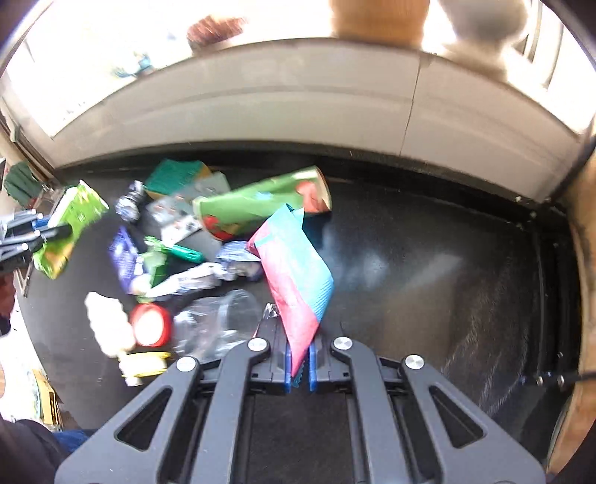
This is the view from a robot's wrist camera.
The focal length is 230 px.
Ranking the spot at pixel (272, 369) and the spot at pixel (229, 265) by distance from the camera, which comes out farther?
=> spot at pixel (229, 265)
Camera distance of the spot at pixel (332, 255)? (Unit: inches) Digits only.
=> 9.1
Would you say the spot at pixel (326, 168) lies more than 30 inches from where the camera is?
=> No
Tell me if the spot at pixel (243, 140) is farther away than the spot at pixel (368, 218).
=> Yes
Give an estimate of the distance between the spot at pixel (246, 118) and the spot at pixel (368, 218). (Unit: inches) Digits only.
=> 7.6
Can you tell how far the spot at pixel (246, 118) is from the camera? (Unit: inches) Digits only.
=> 9.9
